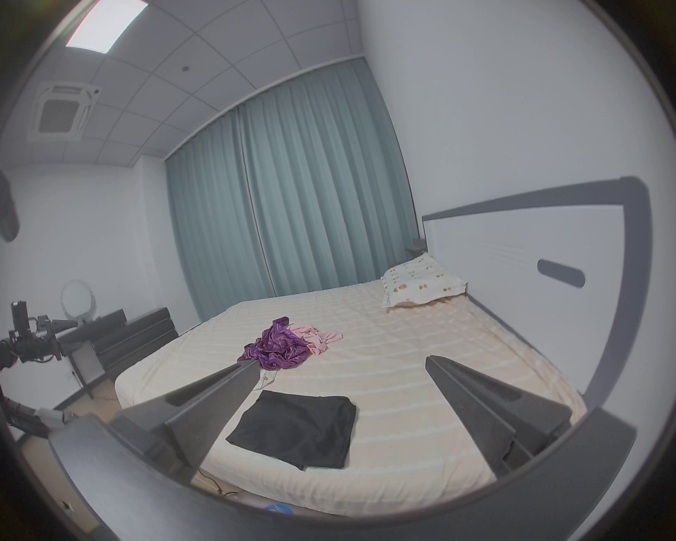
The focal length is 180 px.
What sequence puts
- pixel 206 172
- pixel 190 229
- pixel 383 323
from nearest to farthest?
pixel 383 323 < pixel 206 172 < pixel 190 229

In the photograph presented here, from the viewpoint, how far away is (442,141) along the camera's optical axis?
2.403 ft

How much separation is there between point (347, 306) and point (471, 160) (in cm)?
100.2

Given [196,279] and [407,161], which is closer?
[407,161]

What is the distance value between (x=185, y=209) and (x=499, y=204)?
333.0 centimetres

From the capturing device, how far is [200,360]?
2.560 ft

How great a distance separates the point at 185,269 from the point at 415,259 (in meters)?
3.157

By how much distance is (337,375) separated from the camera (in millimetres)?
566

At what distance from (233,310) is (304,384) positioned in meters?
1.390

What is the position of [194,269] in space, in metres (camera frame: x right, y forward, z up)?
(-2.141, 2.303, 0.023)

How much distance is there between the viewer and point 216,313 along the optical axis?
2380mm

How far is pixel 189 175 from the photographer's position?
2.013m

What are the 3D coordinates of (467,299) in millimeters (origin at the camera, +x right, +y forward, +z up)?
(635, 775, -137)

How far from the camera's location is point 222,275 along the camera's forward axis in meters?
2.220

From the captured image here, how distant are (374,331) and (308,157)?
71.19 inches

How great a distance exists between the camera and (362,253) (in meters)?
1.870

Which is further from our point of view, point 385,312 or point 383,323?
point 385,312

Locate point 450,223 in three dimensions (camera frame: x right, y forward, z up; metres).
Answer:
(0.619, 0.883, 0.262)

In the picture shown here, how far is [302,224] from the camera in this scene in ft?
6.233

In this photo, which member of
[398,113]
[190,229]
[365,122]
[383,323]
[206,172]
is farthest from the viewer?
[190,229]

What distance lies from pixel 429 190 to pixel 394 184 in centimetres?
62.0

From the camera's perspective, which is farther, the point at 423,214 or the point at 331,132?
the point at 331,132

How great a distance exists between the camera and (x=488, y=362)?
16.22 inches
